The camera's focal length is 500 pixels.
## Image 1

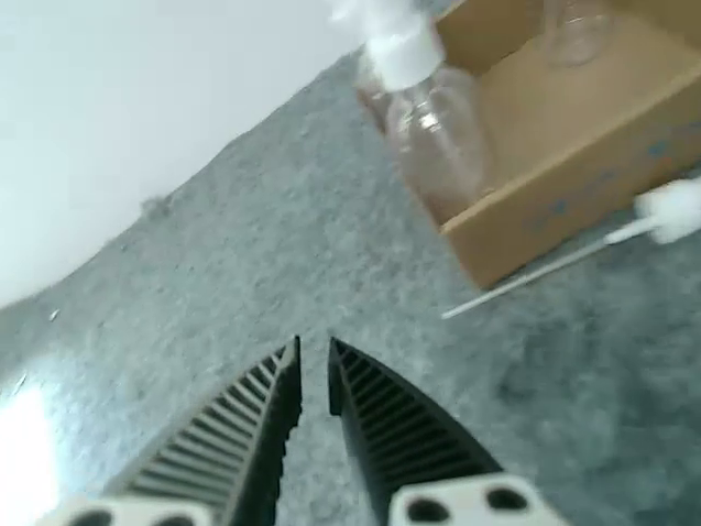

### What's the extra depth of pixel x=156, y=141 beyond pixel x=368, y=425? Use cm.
44.5

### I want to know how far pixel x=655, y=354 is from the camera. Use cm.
20.2

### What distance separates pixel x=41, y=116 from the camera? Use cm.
48.8

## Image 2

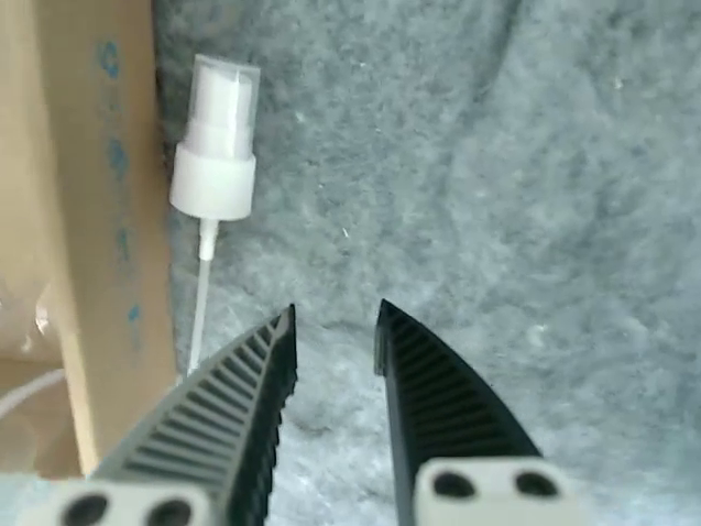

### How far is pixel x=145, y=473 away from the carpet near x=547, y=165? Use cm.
12.8

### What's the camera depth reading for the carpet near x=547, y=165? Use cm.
14.5

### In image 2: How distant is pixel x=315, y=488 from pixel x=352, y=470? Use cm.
1.8

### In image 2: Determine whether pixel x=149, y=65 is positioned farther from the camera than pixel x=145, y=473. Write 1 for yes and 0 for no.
1

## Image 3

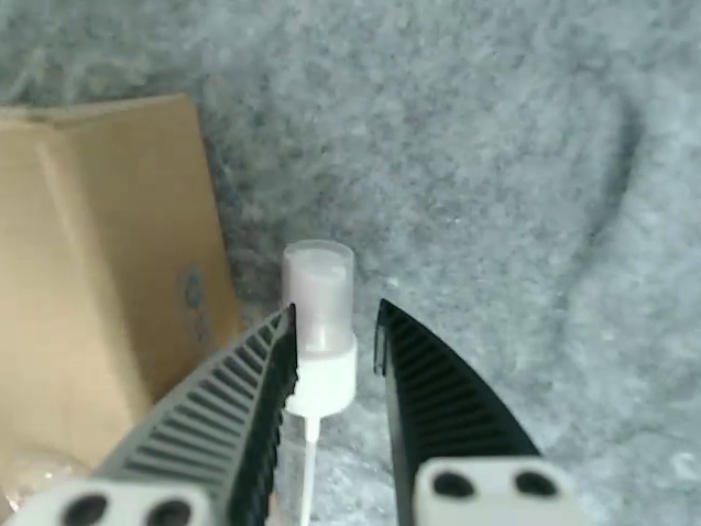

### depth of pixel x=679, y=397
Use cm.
14.5

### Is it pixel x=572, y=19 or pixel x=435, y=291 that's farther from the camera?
pixel x=435, y=291

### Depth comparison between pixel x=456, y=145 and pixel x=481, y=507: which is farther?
pixel x=456, y=145

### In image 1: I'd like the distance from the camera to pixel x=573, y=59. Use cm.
31.7

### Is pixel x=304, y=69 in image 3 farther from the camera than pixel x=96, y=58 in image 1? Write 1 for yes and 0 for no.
0

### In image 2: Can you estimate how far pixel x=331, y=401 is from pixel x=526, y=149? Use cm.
10.7

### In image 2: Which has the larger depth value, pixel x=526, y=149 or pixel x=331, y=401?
pixel x=331, y=401

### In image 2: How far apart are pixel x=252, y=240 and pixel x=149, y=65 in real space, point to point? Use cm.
5.8

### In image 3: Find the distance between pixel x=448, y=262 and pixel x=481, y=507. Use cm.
7.6

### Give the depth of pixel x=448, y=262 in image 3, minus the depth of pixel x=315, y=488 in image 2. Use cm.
-5.7

